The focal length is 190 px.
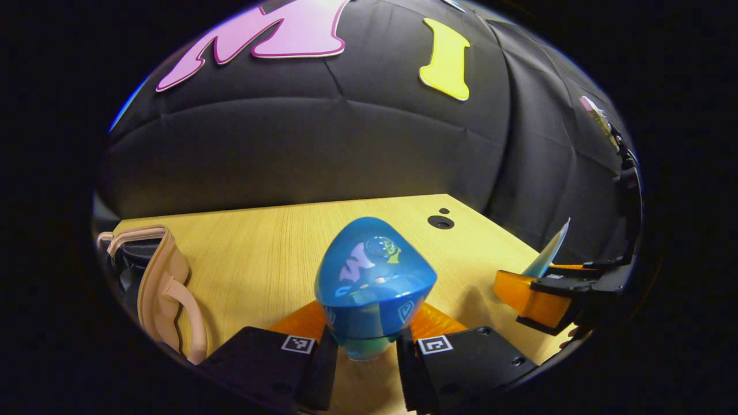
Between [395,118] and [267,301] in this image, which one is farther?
[395,118]

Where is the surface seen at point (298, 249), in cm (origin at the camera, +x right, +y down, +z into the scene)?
(-10.6, 6.6, 26.0)

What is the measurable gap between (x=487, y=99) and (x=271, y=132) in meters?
0.55

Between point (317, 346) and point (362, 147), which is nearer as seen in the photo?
point (317, 346)

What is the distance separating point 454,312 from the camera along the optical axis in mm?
181

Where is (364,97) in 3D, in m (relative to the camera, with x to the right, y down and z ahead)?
(-0.007, -0.230, 0.271)

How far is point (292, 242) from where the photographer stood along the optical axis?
0.27 m

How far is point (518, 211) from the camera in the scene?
1.592ft

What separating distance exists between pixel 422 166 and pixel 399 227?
6.78 inches

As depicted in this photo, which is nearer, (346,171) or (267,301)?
(267,301)

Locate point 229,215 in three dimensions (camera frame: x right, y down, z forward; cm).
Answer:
(-27.9, 1.1, 29.6)

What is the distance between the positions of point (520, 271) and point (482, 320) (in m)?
0.16

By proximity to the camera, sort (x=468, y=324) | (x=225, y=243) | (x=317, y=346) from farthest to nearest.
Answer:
(x=225, y=243), (x=468, y=324), (x=317, y=346)

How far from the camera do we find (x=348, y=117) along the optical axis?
0.937ft

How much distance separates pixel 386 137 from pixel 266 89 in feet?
0.81

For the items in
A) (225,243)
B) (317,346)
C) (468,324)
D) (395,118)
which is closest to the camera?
(317,346)

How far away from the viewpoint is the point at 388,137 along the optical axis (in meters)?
0.33

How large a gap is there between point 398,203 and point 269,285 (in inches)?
13.17

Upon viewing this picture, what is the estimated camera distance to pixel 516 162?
45.2 centimetres

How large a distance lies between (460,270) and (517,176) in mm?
486

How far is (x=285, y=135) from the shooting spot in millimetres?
264

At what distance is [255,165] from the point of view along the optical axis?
0.27 meters

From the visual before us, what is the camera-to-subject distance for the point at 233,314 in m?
0.14
